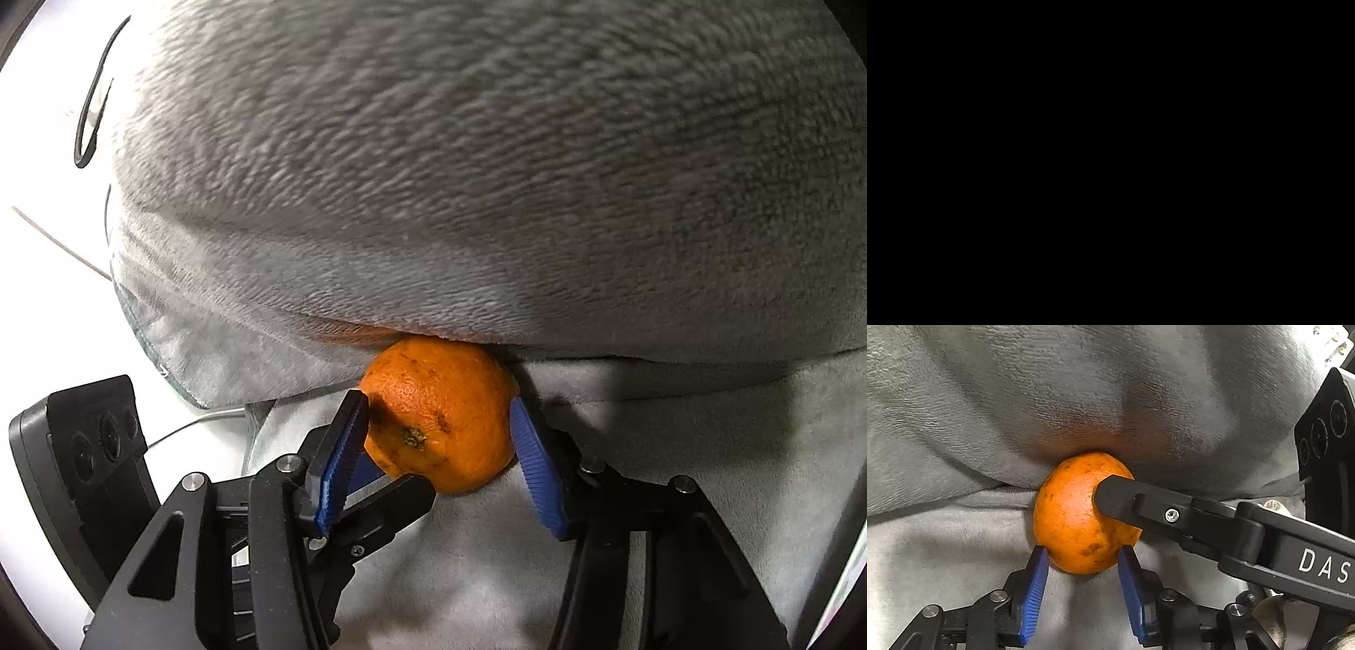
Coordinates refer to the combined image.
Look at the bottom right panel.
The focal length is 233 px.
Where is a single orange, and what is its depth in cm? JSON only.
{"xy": [1079, 512], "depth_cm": 10.3}
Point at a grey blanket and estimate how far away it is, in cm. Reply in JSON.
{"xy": [1012, 372], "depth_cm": 7.3}
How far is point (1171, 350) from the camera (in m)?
0.069
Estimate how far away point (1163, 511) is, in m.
0.078
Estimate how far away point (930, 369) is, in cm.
6.6
